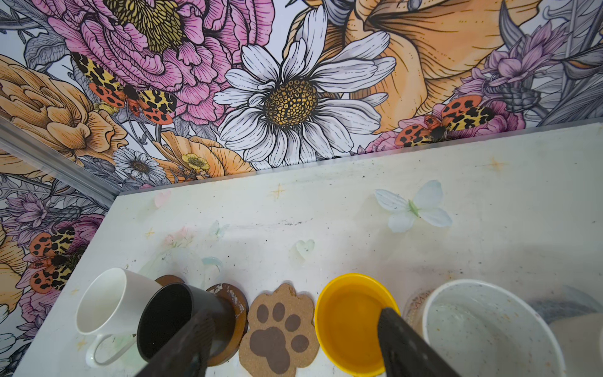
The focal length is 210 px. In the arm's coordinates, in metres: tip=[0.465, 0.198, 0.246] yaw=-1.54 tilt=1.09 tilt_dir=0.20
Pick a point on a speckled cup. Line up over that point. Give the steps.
Speckled cup: pixel (482, 326)
Where the gripper would land: (347, 340)
Offset right in the image ≈ 0.154 m
Offset up in the image ≈ 0.009 m
Image right, in the arm's axes = (cos(yaw), sin(yaw)) = (cos(-1.54), sin(-1.54)) = (0.031, -1.000)
Image up, in the arm's axes = (-sin(yaw), cos(yaw)) = (1.000, 0.031)
Move = offset right × image right + offset up × image up = 0.154 × (0.031, -1.000) + 0.009 × (1.000, 0.031) = (0.014, -0.154) m
Target = tip + move = (0.465, 0.198) + (0.014, -0.154) = (0.479, 0.044) m
Distance to move = √(0.014² + (-0.154)²) = 0.155 m
Lined up before the move (within 0.02 m)? 0.155 ≥ 0.02, so no
